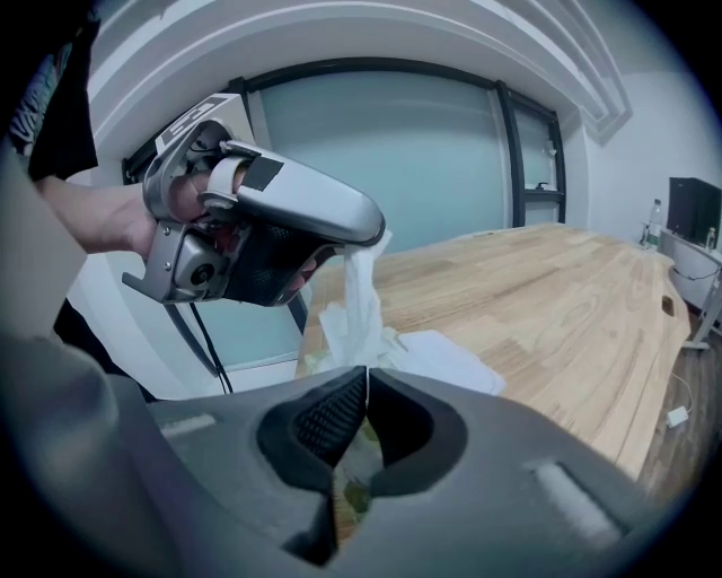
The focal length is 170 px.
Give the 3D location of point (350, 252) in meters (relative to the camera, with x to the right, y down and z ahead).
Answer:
(-0.008, -0.018, 0.098)

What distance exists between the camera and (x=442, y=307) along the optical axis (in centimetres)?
27.0

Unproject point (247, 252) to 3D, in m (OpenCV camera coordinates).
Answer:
(-0.085, -0.023, 0.109)

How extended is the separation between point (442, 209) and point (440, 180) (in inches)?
7.31

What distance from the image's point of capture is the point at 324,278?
0.54 metres

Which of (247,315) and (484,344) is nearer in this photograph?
(484,344)

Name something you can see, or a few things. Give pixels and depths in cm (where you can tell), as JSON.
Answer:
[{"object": "table", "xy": [564, 305]}, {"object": "wet wipe", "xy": [358, 282], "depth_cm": 9.7}]

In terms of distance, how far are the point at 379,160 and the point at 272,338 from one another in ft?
4.39

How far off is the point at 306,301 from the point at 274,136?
968 millimetres

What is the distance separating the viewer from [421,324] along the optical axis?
0.803ft

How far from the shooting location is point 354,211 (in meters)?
0.08

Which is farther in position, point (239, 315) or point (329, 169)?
point (239, 315)

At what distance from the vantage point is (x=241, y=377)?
1.13m

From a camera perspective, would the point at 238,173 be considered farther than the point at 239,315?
No

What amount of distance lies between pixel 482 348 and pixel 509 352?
3.4 cm

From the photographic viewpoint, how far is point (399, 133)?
2.531 ft

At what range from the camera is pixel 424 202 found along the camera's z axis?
95.5 cm

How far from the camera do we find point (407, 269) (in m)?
0.46
